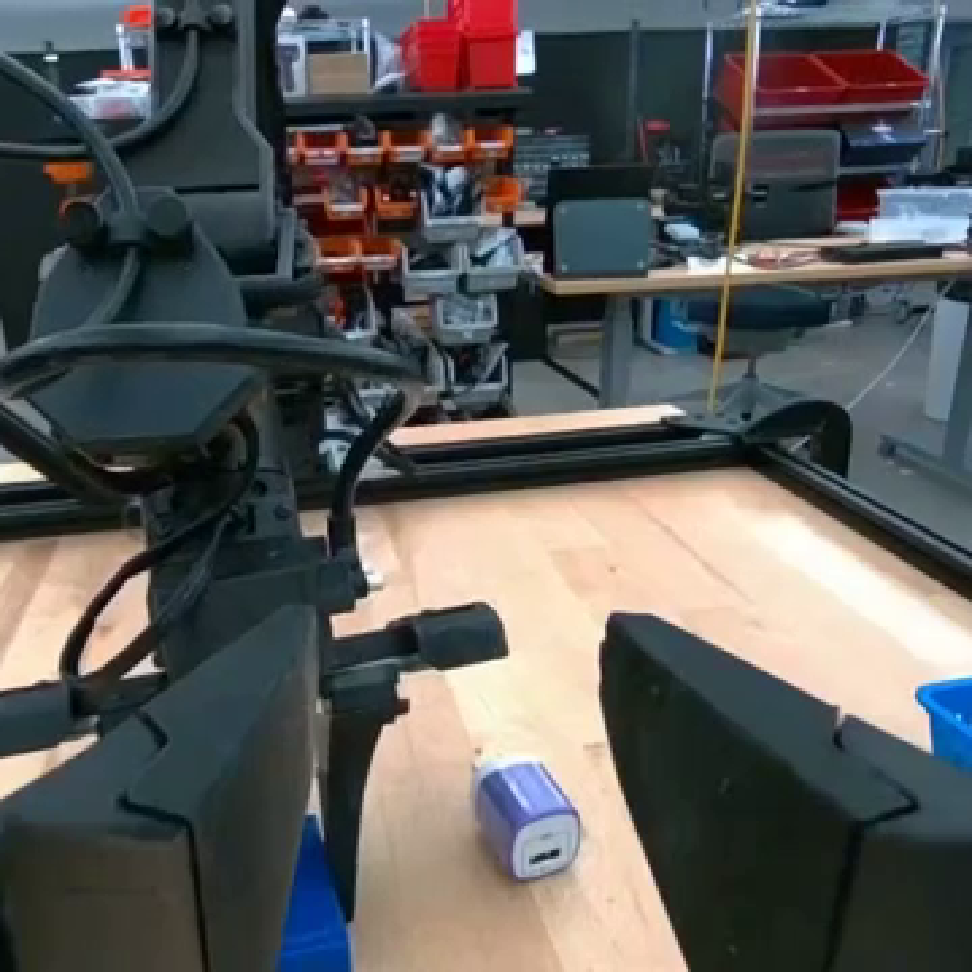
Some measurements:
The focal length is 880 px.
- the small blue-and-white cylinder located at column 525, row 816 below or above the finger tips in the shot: Below
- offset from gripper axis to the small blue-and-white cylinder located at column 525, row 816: Right by 1.7 inches and down by 6.4 inches
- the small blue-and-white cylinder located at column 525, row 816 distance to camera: 12.2 inches
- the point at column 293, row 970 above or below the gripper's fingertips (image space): Below
